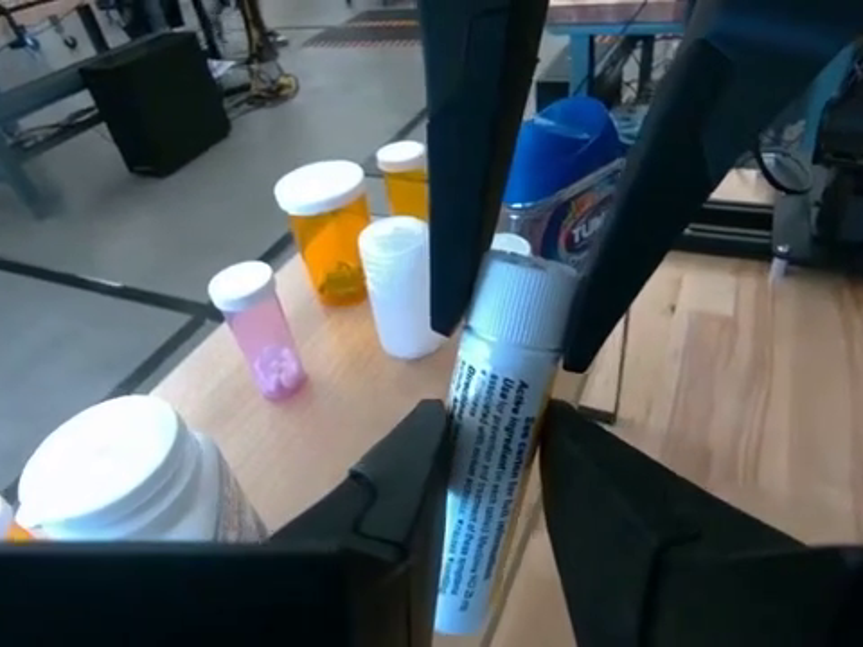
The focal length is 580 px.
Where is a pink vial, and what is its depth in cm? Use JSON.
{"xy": [243, 295], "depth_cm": 23.7}
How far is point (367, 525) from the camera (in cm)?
6.1
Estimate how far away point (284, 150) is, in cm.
294.8
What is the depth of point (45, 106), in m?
2.639
